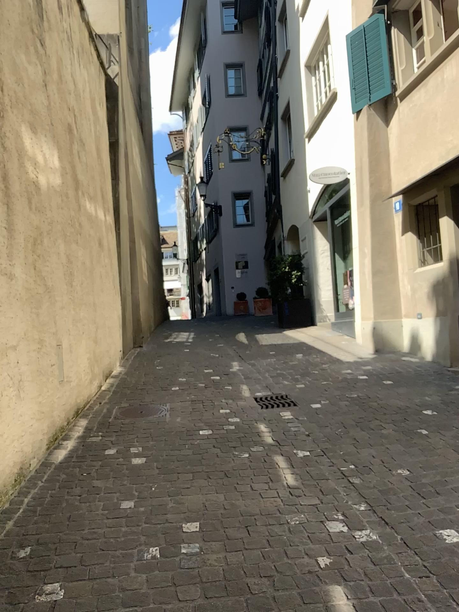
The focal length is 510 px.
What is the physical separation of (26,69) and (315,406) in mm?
3791

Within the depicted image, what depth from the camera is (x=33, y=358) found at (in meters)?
3.58

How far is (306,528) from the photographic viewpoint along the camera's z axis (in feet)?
8.56

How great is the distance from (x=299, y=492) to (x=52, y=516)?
1383 mm

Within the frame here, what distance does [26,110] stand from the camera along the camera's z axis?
12.9 feet

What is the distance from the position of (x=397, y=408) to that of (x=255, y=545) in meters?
2.50

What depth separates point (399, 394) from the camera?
4969mm

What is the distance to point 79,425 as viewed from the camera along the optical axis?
4.28 meters

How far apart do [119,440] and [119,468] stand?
1.89 feet

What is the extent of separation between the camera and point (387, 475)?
10.6ft

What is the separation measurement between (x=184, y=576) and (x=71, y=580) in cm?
48

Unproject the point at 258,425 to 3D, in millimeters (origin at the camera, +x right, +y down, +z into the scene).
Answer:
(233, 1019, 4320)

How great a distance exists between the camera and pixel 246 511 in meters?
2.78

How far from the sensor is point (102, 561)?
2.33 m

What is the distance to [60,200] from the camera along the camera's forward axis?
4691mm

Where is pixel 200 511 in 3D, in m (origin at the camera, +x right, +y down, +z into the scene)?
(-0.16, 1.12, 2.78)

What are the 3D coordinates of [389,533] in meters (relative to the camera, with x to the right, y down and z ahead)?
(0.79, 1.14, 2.57)
